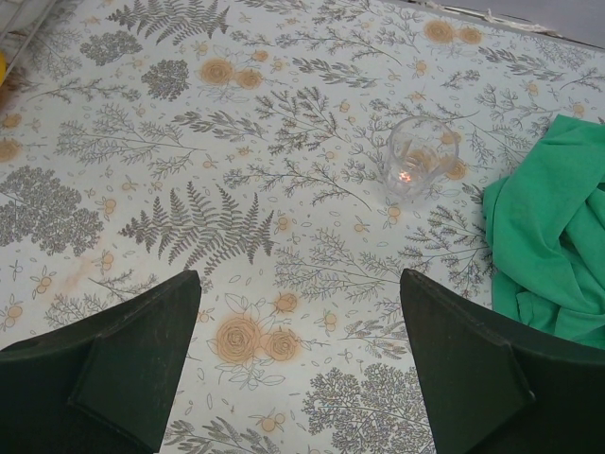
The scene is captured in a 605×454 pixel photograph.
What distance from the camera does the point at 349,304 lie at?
35.7cm

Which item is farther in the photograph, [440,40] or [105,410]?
[440,40]

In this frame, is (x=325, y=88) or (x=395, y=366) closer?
(x=395, y=366)

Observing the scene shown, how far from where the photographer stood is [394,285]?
1.193 ft

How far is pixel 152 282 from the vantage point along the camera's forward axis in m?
0.36

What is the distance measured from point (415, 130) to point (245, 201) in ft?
0.62

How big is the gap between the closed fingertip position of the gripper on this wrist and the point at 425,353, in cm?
5.5

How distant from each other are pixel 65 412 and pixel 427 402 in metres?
0.10

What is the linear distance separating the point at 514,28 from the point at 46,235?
61.7cm

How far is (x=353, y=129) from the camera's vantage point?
16.68 inches

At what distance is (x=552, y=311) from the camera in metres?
0.31

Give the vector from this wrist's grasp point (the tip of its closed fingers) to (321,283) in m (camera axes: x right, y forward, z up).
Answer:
(0.020, 0.214, -0.031)

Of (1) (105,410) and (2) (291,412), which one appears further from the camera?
(2) (291,412)

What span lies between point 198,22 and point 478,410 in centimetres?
52.8

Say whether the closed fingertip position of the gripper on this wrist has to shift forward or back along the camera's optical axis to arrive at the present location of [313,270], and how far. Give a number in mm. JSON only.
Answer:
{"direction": "forward", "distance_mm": 217}

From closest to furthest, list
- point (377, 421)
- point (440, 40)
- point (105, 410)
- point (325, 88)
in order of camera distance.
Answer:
point (105, 410) → point (377, 421) → point (325, 88) → point (440, 40)

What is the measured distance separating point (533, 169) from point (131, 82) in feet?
1.47

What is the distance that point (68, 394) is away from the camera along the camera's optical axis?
0.221 ft

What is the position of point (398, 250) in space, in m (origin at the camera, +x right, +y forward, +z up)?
(0.097, 0.376, -0.019)

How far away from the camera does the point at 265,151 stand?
1.348 feet

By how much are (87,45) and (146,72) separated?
0.293 feet

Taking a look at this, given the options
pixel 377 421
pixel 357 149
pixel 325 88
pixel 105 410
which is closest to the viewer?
pixel 105 410

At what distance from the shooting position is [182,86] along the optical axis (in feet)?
1.44

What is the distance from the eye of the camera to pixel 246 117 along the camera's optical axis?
426 millimetres

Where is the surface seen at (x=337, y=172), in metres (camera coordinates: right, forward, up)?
(0.037, 0.404, 0.064)

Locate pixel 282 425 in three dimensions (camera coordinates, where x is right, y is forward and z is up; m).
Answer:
(-0.018, 0.320, -0.168)

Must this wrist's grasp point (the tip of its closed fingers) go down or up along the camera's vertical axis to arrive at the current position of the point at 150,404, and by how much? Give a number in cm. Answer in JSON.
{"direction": "down", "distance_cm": 2.9}
